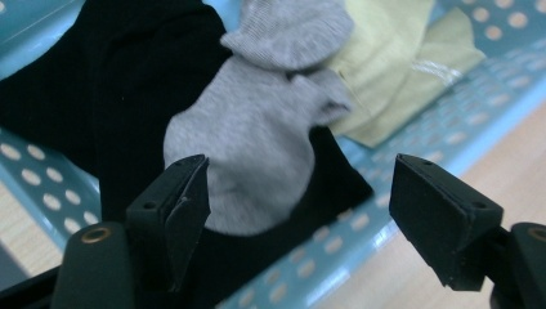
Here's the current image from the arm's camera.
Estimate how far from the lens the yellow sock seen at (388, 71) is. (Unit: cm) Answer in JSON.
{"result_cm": 17.8}
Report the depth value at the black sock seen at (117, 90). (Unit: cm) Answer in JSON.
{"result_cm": 15.6}
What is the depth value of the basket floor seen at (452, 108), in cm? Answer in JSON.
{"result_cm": 15.9}
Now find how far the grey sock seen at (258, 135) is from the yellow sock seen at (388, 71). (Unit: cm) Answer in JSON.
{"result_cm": 9.6}
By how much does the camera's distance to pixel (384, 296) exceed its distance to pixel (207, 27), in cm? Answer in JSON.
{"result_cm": 3.3}
